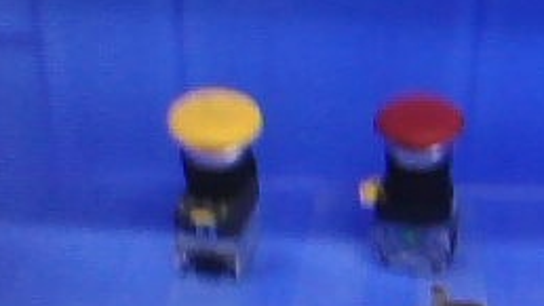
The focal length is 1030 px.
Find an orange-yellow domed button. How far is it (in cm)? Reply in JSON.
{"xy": [211, 121], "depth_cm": 41.2}
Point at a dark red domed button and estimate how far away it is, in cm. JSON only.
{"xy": [412, 121], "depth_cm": 42.2}
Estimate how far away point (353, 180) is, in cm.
49.8
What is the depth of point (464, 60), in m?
0.468
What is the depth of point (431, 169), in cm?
42.2
